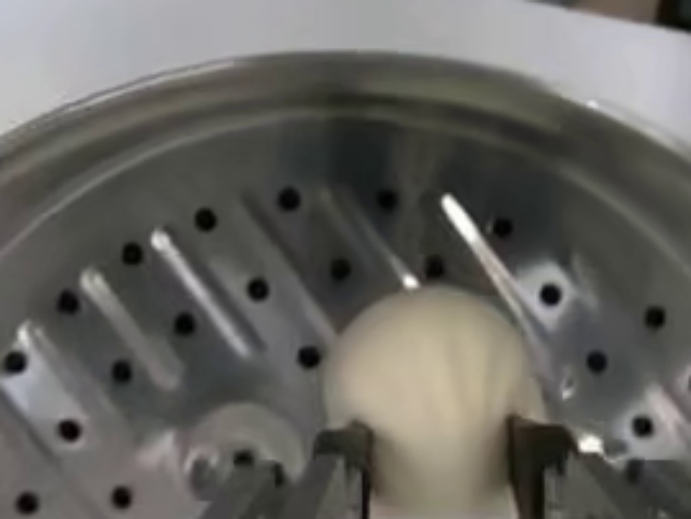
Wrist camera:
Looking at this photo, what's the depth of the perforated tray at (80, 456)?
25.0 centimeters

At what distance from the camera does the point at (204, 466) appear?
25.0 centimeters

What distance separates the point at (88, 8) from the camera?
38.8 centimeters

Depth reading at the point at (34, 443)?
25.0 centimeters

